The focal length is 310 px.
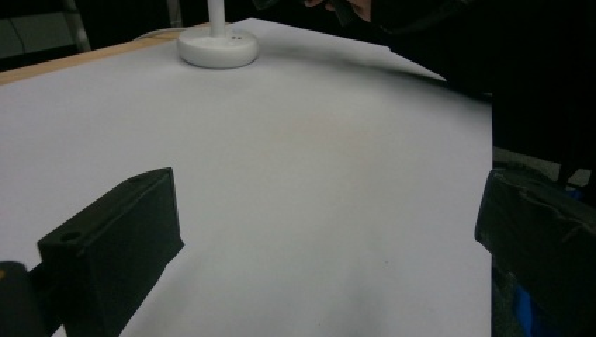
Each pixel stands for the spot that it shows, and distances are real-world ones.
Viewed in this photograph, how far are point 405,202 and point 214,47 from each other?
0.327 metres

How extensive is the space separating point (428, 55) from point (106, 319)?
0.444m

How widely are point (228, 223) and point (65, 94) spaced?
272mm

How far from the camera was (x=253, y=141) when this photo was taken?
290mm

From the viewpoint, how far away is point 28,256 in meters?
0.176

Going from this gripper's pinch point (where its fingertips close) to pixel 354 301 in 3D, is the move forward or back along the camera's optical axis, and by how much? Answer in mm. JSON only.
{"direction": "forward", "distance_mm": 56}

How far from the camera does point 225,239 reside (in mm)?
197

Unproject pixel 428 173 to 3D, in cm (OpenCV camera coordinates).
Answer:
(11.5, 0.4, 27.1)

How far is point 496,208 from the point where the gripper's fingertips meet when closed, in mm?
54

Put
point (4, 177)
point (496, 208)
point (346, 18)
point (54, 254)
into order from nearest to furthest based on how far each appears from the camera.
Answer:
point (54, 254), point (496, 208), point (4, 177), point (346, 18)

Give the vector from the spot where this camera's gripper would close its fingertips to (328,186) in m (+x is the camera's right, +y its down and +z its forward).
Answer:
(0.015, 0.006, 0.133)

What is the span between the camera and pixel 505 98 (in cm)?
39.7

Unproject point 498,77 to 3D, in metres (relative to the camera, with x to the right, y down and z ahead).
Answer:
(0.252, -0.115, 0.381)

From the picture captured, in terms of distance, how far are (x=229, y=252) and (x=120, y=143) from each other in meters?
0.160

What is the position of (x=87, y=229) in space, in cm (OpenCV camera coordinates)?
(-4.2, 1.2, 6.1)

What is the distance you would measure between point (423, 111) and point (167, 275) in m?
0.327

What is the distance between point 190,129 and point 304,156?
0.116m

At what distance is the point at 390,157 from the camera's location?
0.939ft

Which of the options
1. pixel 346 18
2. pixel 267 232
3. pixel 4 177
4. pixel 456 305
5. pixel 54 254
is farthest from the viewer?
pixel 346 18

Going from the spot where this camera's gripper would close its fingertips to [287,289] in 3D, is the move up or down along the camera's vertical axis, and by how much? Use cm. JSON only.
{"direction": "down", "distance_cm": 6.1}

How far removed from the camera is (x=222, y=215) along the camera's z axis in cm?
21.3

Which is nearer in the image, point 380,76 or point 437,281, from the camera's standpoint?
point 437,281

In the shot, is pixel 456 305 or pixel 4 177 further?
pixel 4 177

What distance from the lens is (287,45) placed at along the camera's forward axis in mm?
539

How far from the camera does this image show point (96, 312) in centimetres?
6.2

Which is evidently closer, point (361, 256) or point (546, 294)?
point (546, 294)

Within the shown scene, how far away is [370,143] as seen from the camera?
0.995 ft
